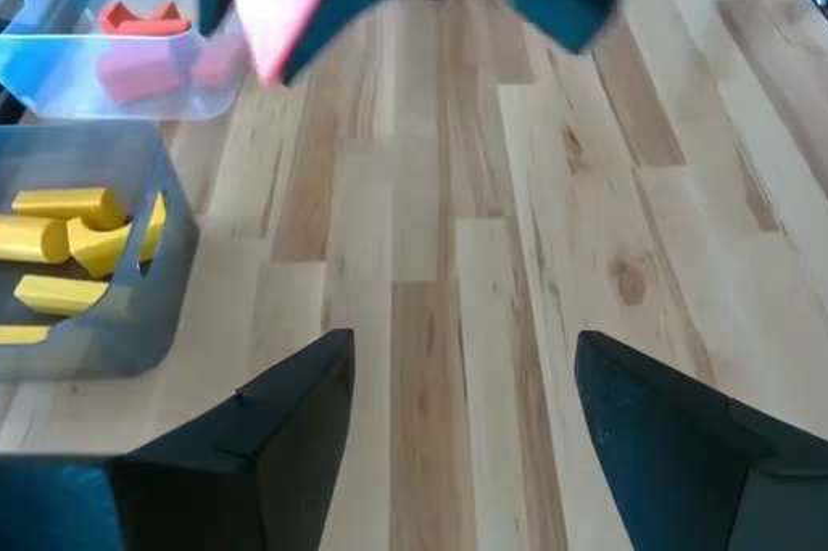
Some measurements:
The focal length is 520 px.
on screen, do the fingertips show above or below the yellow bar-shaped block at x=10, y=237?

below

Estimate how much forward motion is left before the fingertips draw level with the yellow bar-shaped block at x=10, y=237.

22.3 cm

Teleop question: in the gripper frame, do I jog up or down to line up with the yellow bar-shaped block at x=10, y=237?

down

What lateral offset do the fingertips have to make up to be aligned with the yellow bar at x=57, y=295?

23.4 cm to the left

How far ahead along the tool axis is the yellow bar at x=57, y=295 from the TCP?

18.9 cm

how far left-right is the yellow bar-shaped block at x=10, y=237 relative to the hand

28.1 cm to the left

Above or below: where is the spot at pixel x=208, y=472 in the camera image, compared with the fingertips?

below

